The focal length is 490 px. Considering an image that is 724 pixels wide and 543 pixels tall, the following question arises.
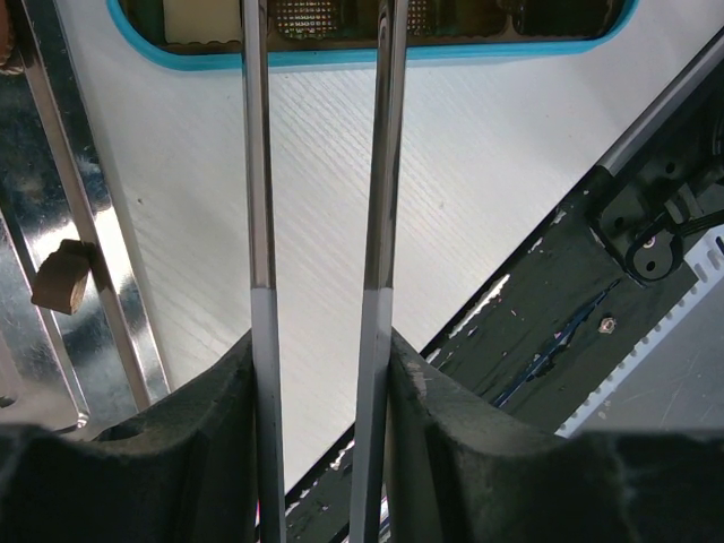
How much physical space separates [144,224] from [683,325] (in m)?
0.335

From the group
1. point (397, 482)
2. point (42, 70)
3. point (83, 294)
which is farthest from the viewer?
point (83, 294)

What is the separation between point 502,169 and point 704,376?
23.2 cm

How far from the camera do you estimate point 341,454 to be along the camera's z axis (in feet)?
0.917

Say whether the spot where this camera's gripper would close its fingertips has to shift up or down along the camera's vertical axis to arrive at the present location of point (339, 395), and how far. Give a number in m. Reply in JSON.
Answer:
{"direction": "down", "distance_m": 0.049}

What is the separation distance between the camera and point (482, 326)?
28.2 cm

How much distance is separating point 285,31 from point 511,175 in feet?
0.436

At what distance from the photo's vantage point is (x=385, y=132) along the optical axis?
0.355 feet

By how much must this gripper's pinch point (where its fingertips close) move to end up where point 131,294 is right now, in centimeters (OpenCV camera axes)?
(-8.9, -0.9, 6.0)

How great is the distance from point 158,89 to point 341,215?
9.6 cm

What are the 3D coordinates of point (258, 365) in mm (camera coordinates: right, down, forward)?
(-24, 21, 109)

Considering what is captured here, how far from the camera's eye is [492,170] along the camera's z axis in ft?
0.831

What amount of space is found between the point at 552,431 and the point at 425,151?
0.672 feet

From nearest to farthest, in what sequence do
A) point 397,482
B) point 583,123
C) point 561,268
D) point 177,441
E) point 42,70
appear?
point 177,441, point 397,482, point 42,70, point 583,123, point 561,268

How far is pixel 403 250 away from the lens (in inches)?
9.89

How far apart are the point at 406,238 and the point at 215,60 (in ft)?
0.406

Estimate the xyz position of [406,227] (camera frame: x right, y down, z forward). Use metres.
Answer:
(0.022, -0.022, 0.248)

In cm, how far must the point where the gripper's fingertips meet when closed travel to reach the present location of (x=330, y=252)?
9.5

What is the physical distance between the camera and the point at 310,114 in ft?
0.706

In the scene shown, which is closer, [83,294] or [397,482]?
[397,482]

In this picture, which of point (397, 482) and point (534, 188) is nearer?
point (397, 482)

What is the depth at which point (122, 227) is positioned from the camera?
204 mm

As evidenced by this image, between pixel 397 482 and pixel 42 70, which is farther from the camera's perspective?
pixel 42 70

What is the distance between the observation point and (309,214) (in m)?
0.229

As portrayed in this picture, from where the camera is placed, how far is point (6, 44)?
158 millimetres

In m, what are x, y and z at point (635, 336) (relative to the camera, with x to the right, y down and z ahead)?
(0.172, 0.041, 0.320)

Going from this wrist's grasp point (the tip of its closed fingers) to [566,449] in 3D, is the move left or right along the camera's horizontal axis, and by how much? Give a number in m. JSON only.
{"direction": "right", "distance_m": 0.028}
